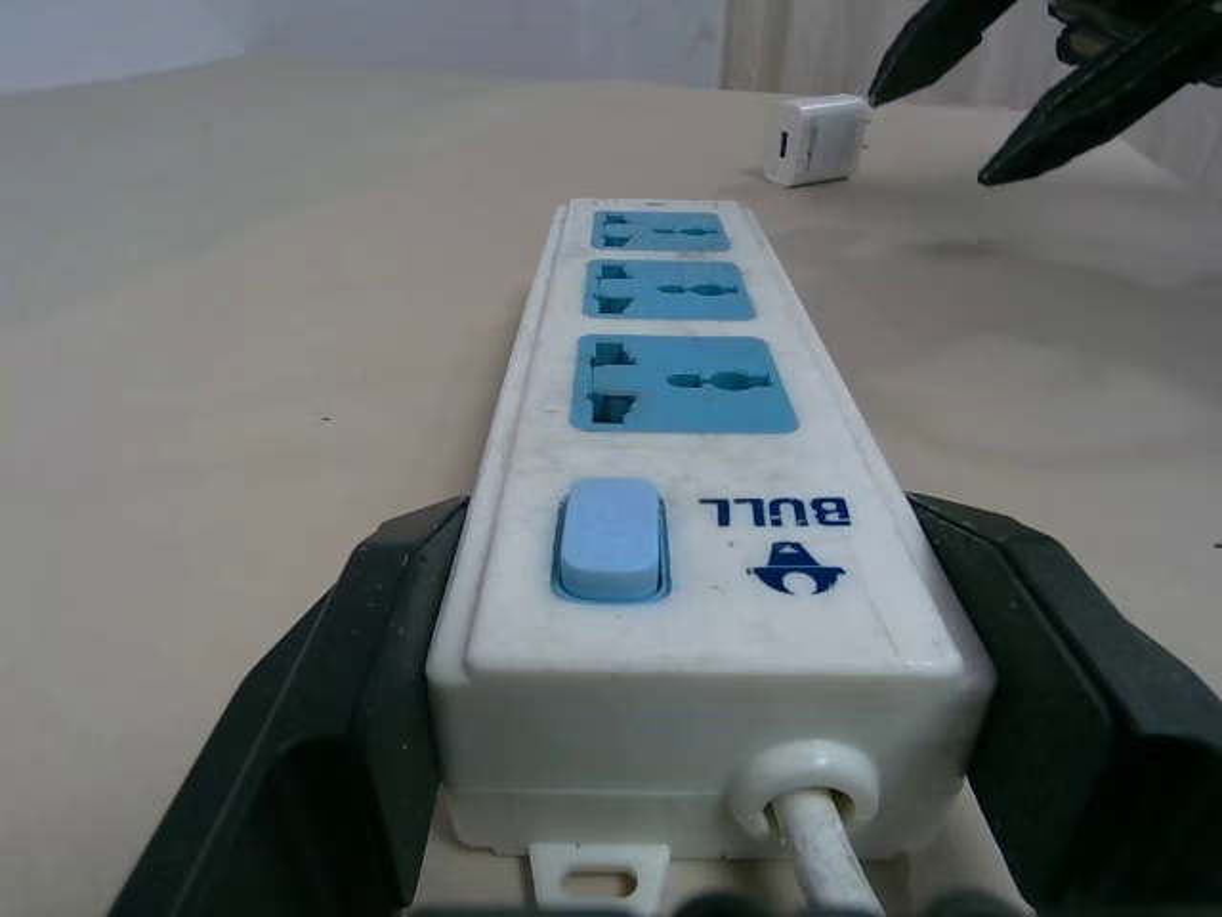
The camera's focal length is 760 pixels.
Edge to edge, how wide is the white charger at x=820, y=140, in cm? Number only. 4.7
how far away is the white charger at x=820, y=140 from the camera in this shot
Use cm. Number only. 35.5
